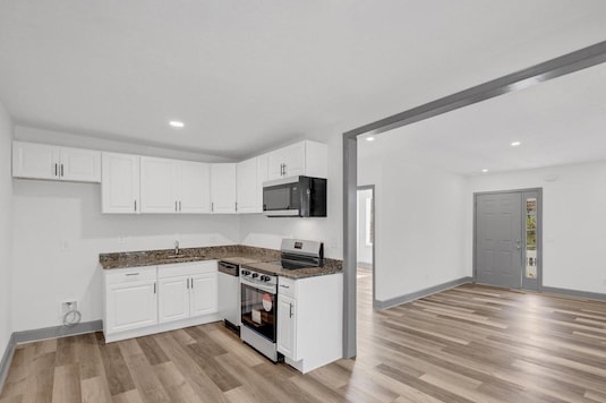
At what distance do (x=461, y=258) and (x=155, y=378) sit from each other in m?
6.50

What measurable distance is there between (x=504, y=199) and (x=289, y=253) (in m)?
5.33

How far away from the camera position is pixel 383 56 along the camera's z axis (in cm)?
216

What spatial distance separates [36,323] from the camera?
385cm

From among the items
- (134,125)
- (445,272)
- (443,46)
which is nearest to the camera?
(443,46)

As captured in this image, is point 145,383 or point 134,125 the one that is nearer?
point 145,383

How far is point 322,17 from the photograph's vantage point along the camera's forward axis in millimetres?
1770

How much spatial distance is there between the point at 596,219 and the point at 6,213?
340 inches

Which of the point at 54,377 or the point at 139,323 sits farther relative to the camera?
the point at 139,323

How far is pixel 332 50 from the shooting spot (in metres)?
2.10

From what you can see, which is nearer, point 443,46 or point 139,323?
point 443,46

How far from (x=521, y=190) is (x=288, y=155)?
17.9 feet

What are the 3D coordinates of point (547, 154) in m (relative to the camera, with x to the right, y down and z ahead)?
(3.94, -0.75, 4.90)

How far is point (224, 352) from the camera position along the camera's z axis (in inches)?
134

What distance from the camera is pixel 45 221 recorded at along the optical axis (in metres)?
3.95

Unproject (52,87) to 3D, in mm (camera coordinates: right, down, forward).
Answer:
(-2062, -932, 2765)

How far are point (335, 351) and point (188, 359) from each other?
154cm

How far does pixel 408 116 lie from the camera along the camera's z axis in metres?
2.72

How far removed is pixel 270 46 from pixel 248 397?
2645 mm

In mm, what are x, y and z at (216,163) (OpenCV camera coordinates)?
(-1327, -577, 5014)

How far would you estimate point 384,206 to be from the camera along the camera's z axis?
5.21 m

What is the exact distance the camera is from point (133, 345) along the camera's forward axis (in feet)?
12.0

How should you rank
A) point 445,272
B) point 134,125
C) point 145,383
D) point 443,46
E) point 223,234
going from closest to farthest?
point 443,46
point 145,383
point 134,125
point 223,234
point 445,272
